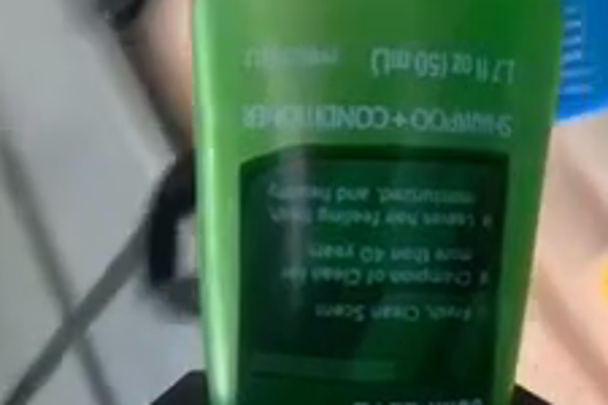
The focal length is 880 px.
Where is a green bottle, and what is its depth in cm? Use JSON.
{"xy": [347, 336], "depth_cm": 7.4}
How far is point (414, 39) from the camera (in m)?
0.070
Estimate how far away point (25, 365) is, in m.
2.257
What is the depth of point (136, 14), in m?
0.598
